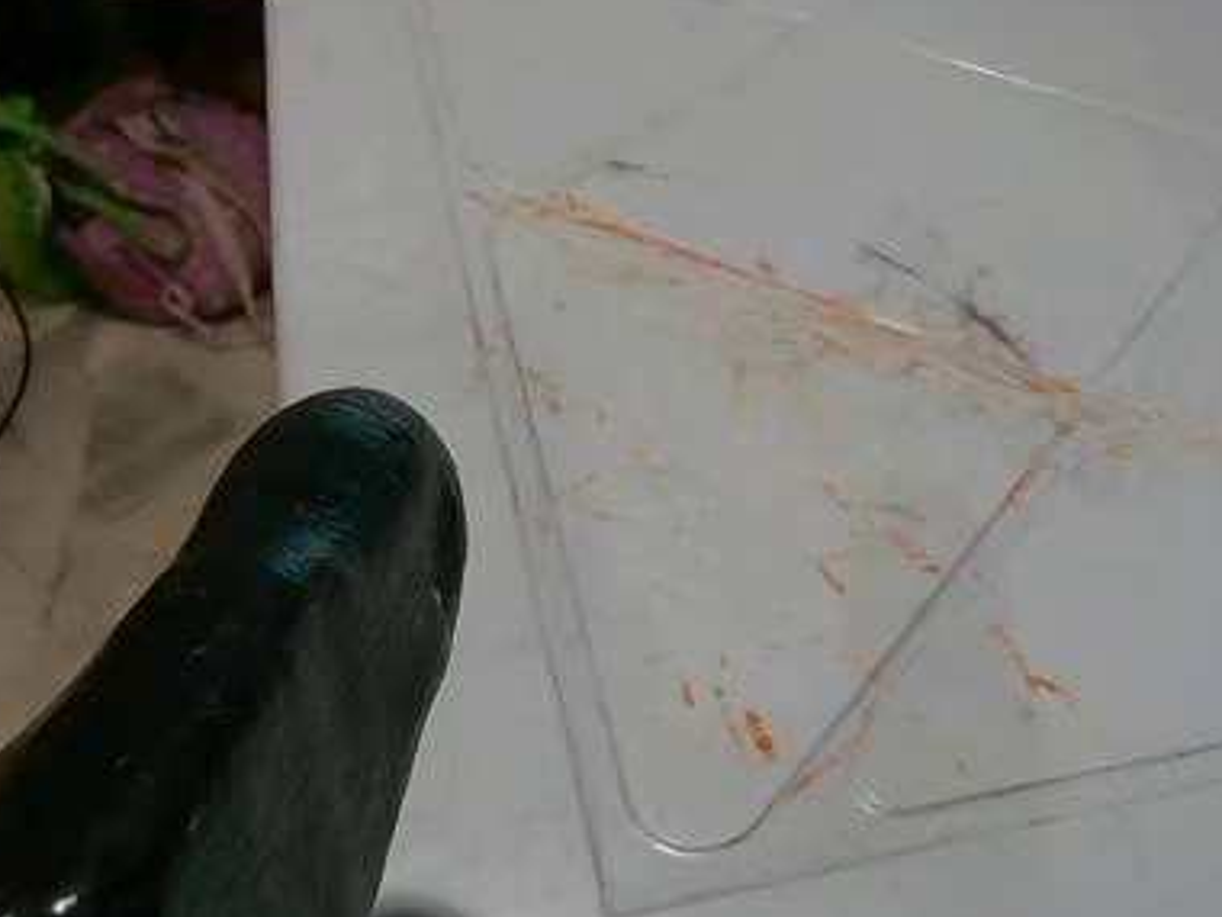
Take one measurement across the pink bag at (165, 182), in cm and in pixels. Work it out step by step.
Actual size ~ 21.7 cm
Edge pixels: (165, 85), (165, 323)
Size in pixels = 323 - 85 = 238 px
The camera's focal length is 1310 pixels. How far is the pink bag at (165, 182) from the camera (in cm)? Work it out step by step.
Depth = focal length * actual size / size in pixels = 1310 * 21.7 / 238 = 119.4 cm
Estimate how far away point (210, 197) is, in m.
1.155
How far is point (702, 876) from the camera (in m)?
0.147
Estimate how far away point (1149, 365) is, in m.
0.230
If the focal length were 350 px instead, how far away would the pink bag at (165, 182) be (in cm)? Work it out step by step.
Depth = focal length * actual size / size in pixels = 350 * 21.7 / 238 = 31.9 cm
